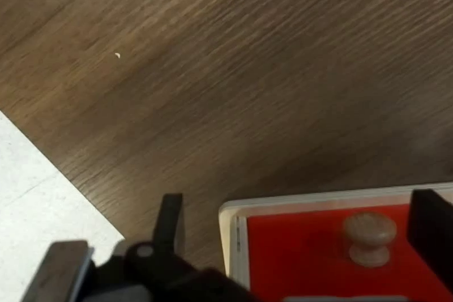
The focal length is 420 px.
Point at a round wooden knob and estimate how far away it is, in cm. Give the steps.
Position in the image: (370, 226)
Edge pixels: (370, 212), (370, 267)
Size in pixels = 267 − 212 = 55 px
True size ≈ 2.5 cm
Depth = focal length × true size ÷ size in pixels = 420 × 2.5 ÷ 55 = 19.1 cm
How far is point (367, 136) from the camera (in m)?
0.234
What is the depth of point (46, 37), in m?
0.222
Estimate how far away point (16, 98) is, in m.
0.237
